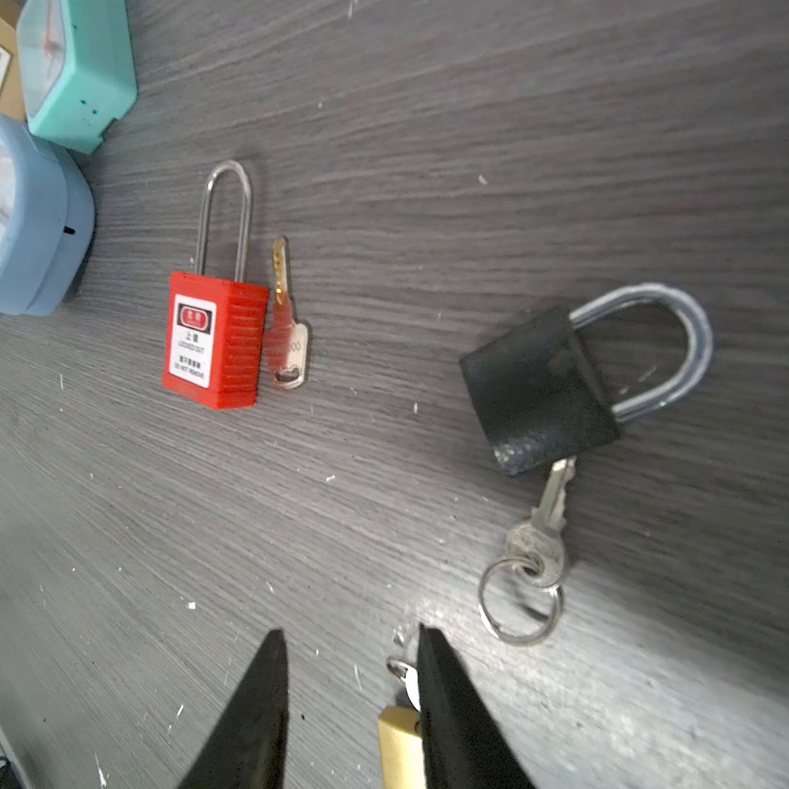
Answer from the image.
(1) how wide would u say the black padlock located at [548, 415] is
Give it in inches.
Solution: The black padlock located at [548, 415]: about 1 inch.
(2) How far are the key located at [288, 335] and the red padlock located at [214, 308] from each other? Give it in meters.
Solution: I get 0.03 meters.
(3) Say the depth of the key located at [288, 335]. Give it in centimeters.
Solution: I'd say 17 centimeters.
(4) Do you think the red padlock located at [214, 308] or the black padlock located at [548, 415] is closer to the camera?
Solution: The black padlock is nearer.
